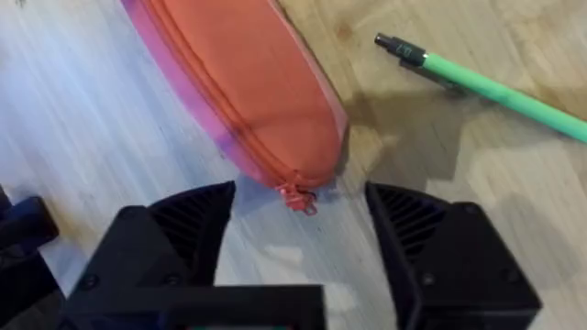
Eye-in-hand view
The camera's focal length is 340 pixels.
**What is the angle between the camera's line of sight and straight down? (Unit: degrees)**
about 20°

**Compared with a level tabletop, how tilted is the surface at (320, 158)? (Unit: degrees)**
about 61°

